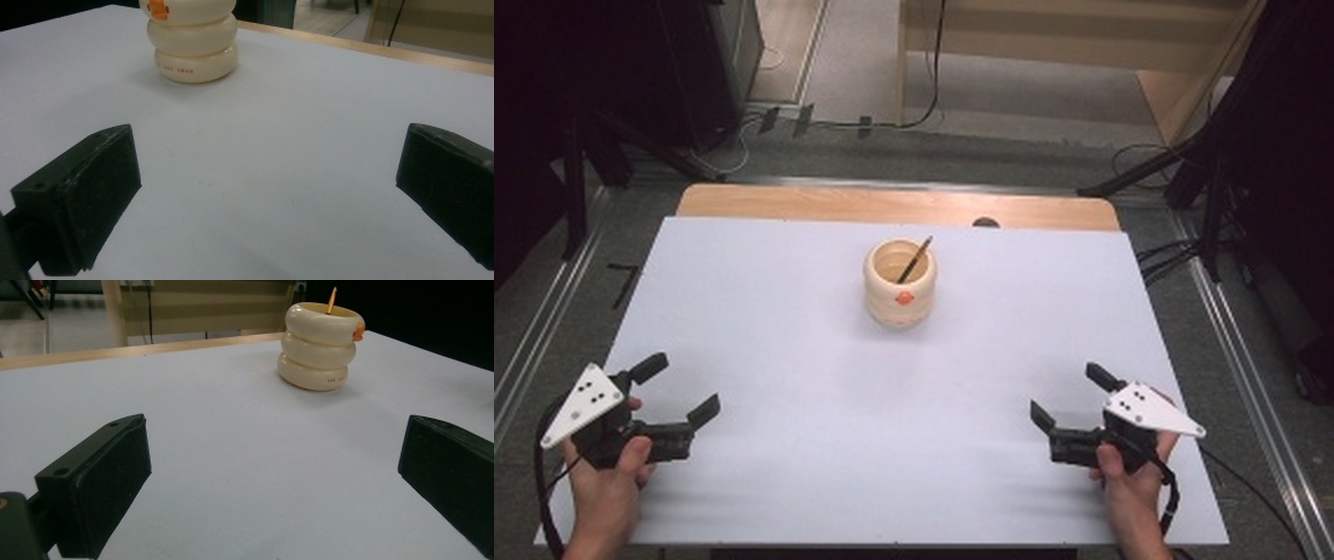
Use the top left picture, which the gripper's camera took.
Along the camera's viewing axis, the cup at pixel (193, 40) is 10.6 inches out.
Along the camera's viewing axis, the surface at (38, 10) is 25.3 inches out.
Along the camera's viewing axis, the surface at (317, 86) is 11.8 inches out.
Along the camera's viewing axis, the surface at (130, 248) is 6.1 inches out.
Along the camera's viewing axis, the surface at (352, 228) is 6.3 inches out.
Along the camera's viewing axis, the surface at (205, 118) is 10.0 inches out.
